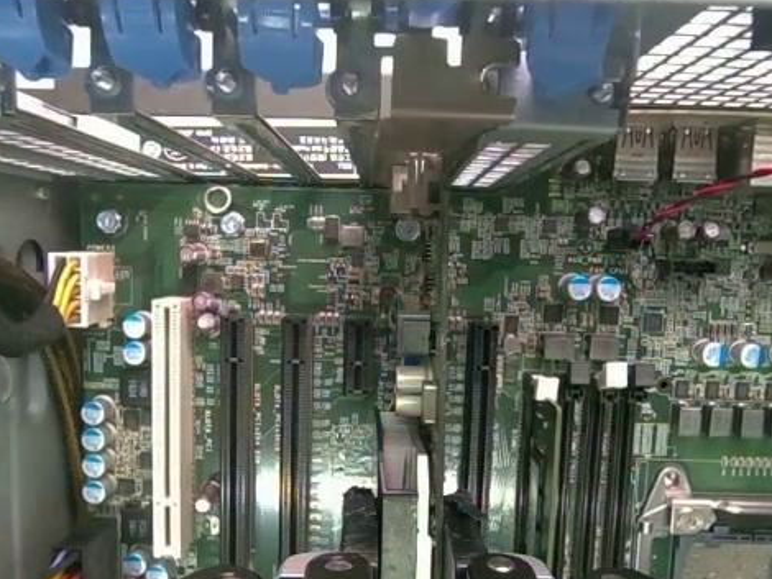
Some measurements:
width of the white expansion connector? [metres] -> 0.013 meters
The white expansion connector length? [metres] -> 0.085 meters
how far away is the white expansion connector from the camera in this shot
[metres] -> 0.210 meters
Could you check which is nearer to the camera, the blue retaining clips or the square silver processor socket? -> the blue retaining clips
